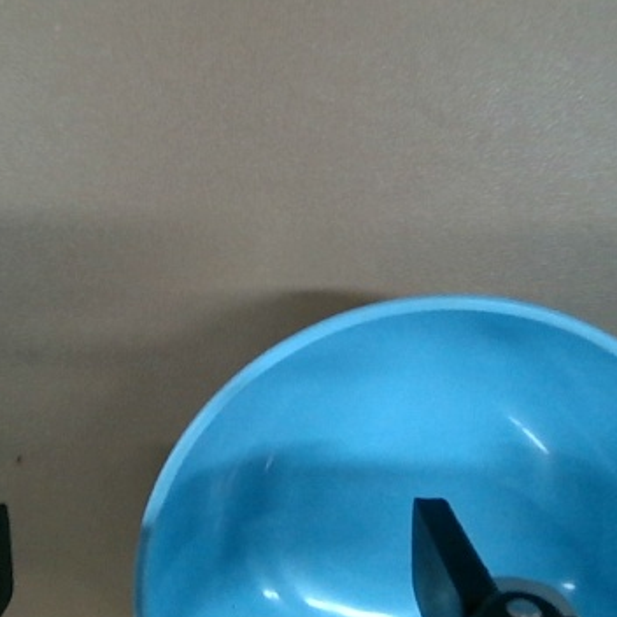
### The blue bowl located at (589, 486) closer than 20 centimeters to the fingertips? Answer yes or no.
yes

